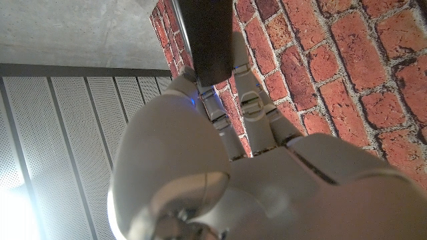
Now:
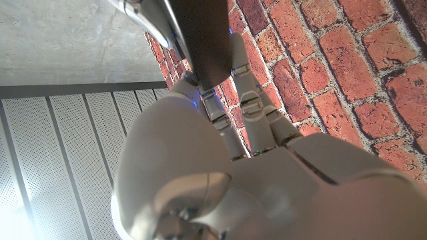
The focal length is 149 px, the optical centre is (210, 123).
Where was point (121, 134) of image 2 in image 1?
[121, 118]
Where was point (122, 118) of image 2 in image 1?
[123, 103]
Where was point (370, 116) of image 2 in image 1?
[377, 106]
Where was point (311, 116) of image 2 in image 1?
[316, 105]
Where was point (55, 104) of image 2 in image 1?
[57, 85]
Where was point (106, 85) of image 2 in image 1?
[108, 69]
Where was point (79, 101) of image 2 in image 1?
[81, 84]
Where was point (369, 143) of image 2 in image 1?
[374, 132]
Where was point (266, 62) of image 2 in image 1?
[274, 48]
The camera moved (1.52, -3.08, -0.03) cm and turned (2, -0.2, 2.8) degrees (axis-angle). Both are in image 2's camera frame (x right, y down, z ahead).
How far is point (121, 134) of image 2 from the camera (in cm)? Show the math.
Match in image 1: (121, 118)
Lens distortion: small
With the camera's turn undone = (121, 118) rotated by (-2, 0.2, -2.8) degrees = (122, 128)
Shift in y = 128 - 134 = -6 px, too small to triangulate
Depth by eye: about 126.9 cm
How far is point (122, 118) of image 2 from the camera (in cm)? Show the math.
Match in image 1: (123, 103)
Lens distortion: small
With the camera's turn undone = (123, 103) rotated by (-2, 0.2, -2.8) degrees = (123, 113)
Shift in y = 113 - 118 = -5 px, too small to triangulate
Depth by eye: about 131.9 cm
